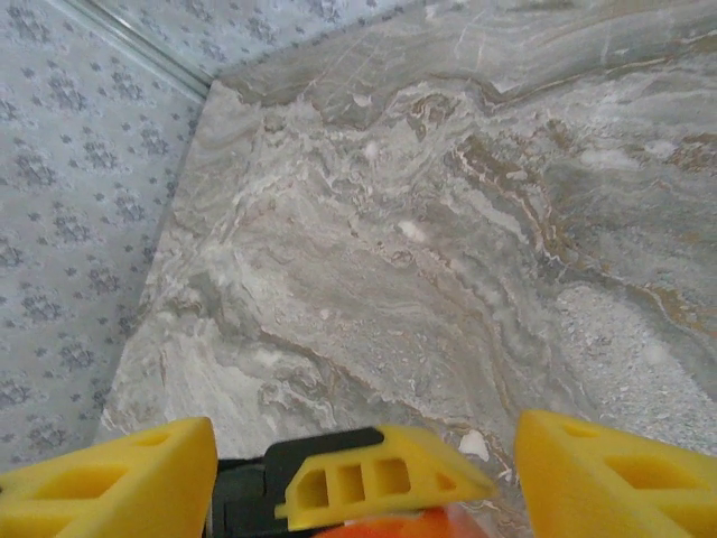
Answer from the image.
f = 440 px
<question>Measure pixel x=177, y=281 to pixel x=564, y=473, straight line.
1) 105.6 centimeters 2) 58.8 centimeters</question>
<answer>2) 58.8 centimeters</answer>
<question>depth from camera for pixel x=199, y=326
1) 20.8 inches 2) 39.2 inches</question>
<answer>1) 20.8 inches</answer>
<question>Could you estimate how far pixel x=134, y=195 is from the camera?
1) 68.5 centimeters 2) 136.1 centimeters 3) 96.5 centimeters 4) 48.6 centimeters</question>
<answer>1) 68.5 centimeters</answer>
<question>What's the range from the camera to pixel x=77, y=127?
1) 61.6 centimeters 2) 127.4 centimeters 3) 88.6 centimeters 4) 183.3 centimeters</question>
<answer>1) 61.6 centimeters</answer>
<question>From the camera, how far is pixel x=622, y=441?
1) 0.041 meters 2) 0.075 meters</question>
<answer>2) 0.075 meters</answer>
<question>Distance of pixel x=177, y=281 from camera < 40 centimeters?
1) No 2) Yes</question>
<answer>1) No</answer>
